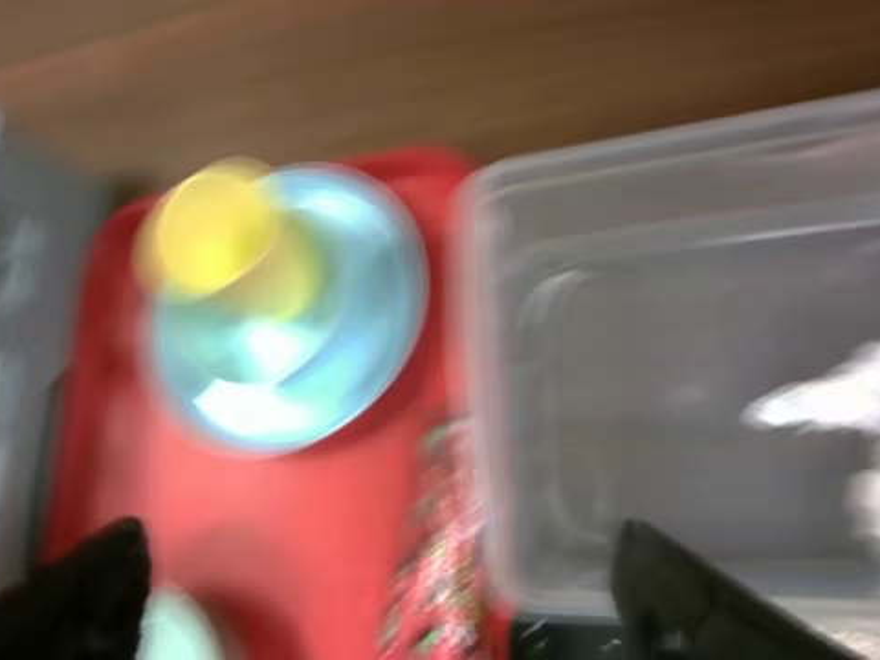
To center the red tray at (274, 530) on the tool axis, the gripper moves 2.6 in to the left and 7.3 in down.
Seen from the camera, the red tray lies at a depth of 14.0 in.
